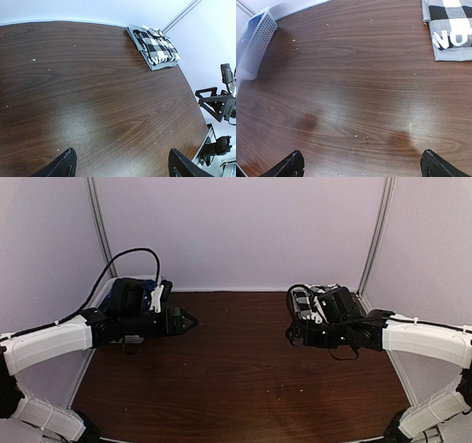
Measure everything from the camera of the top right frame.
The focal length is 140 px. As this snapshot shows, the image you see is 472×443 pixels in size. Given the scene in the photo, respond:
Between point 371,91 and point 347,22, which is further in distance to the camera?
point 347,22

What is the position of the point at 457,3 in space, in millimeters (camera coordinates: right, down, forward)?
(206, -172, 189)

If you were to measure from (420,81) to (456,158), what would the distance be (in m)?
0.16

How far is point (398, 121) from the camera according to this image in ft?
0.77

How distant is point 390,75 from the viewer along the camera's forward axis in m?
0.27

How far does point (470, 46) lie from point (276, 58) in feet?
1.86

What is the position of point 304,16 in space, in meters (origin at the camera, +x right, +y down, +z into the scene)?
(-0.195, -0.278, 0.471)

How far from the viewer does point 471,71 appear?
20.2 cm

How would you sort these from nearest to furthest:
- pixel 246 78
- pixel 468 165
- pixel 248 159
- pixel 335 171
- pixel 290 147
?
pixel 468 165, pixel 335 171, pixel 290 147, pixel 248 159, pixel 246 78

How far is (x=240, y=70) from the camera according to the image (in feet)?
1.24

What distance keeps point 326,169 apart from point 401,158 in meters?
0.15

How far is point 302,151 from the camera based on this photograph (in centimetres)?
28.7

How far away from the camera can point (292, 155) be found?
83 millimetres

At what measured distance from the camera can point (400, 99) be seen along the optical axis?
0.802 ft

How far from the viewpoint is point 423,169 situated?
0.09 m

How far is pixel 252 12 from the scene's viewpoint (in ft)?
1.84

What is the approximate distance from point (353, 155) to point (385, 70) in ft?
0.59

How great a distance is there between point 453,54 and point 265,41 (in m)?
0.64

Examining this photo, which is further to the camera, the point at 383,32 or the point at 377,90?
the point at 383,32

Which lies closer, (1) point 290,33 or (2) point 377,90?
(2) point 377,90

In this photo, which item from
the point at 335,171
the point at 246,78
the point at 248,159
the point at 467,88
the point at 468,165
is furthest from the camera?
the point at 246,78

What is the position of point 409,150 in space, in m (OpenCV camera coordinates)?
(0.093, 0.107, 0.210)
